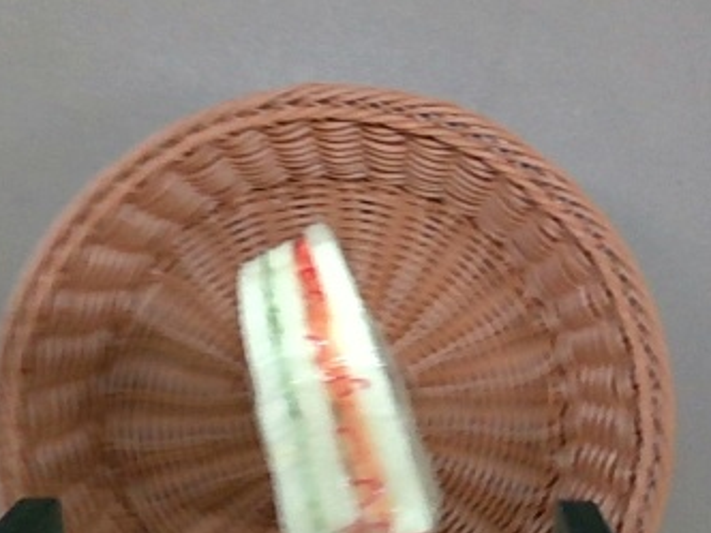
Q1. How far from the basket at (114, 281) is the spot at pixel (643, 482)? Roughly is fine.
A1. around 25cm

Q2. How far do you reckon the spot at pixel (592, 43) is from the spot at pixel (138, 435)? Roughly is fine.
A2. around 29cm

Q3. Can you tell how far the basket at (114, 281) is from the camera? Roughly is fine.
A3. around 38cm

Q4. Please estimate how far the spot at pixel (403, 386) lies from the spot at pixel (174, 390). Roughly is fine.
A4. around 11cm

